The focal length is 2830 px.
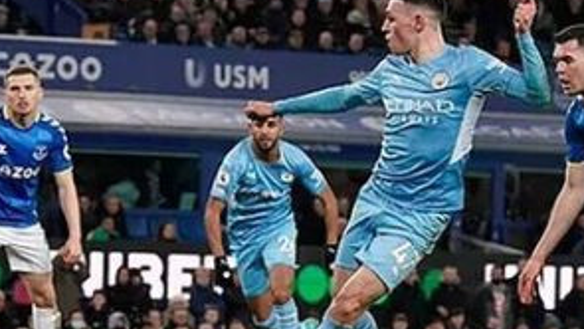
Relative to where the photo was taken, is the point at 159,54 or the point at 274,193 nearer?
the point at 274,193

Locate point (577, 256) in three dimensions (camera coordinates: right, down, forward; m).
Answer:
(3.25, 1.05, 32.40)

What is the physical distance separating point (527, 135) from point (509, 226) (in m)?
1.27

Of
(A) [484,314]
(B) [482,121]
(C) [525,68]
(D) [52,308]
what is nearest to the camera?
(C) [525,68]

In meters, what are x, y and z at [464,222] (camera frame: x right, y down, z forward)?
(2.21, 0.75, 36.35)

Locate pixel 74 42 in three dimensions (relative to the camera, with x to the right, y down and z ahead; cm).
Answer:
(-267, -149, 3463)

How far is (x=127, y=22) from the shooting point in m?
35.7

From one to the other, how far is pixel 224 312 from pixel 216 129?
19.8 ft

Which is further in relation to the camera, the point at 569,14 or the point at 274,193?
the point at 569,14

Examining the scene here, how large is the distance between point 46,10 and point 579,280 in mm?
8007

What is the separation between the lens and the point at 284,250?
21145 millimetres

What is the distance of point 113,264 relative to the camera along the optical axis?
2984 cm

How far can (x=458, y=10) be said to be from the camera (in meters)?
39.0

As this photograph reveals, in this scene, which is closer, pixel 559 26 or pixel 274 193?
pixel 274 193

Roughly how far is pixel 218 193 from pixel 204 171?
14596 mm

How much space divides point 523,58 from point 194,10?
21.2m

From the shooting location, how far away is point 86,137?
3504cm

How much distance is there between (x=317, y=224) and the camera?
34.5m

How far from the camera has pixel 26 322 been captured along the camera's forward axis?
28.9 m

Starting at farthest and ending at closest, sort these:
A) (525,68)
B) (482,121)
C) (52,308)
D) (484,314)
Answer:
1. (482,121)
2. (484,314)
3. (52,308)
4. (525,68)

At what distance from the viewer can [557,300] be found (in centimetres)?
3211

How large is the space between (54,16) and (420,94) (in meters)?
20.1

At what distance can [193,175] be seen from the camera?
1413 inches
